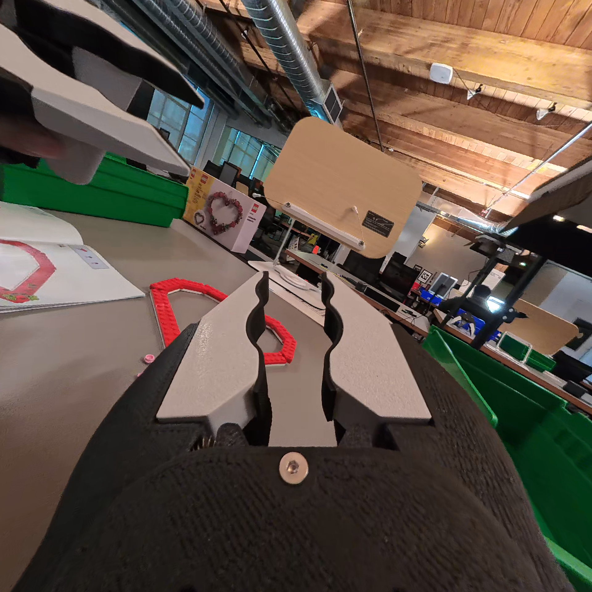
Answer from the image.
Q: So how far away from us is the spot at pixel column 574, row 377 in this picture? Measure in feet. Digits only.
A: 8.5
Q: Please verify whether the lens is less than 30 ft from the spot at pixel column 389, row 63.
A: Yes.
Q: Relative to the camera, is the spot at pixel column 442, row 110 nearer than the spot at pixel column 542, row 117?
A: No.
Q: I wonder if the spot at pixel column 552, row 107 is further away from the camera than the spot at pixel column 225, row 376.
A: Yes.
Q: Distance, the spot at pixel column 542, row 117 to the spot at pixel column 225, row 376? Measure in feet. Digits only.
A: 15.4
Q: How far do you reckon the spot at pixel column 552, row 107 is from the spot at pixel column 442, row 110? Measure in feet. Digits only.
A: 4.4
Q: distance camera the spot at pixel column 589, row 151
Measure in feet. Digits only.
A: 10.5
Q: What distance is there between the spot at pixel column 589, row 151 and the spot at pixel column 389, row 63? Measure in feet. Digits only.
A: 9.5
